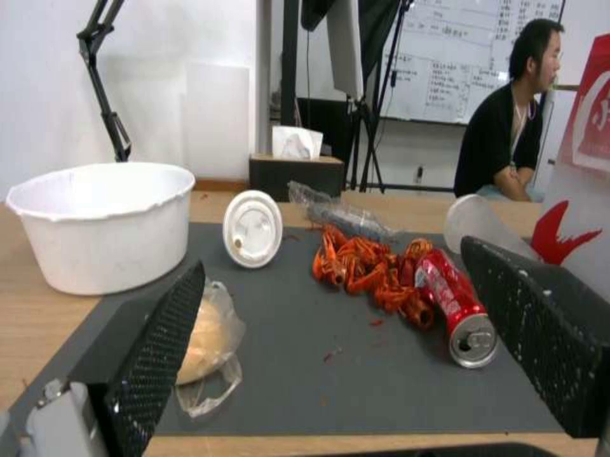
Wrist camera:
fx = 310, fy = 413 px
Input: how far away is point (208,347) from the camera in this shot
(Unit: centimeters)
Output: 28.8 cm
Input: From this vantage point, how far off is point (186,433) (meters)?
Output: 0.254 m
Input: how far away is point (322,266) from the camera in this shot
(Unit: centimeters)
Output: 46.4 cm
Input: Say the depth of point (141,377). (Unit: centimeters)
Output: 7.6 cm
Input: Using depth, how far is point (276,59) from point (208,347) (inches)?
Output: 99.5 in
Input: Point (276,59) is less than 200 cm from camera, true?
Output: No
